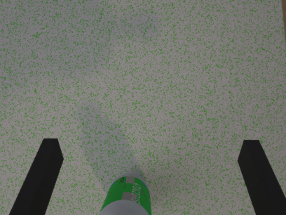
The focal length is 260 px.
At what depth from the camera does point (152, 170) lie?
0.350m

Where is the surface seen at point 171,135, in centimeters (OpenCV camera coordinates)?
(3.9, 3.8, 35.0)

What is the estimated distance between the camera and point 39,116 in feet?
1.148

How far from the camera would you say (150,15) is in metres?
0.351

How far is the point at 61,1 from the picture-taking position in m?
0.351

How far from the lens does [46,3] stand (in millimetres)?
351

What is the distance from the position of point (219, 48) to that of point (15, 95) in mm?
285

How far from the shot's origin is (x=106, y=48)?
351mm

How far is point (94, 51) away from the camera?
35.1cm

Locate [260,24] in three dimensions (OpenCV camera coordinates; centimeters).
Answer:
(16.0, -11.3, 35.2)

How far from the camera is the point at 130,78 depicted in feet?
1.151

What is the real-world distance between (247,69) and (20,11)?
32.0cm

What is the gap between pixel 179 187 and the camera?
350mm

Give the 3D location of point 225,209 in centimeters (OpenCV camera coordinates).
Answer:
(11.1, 13.6, 35.0)
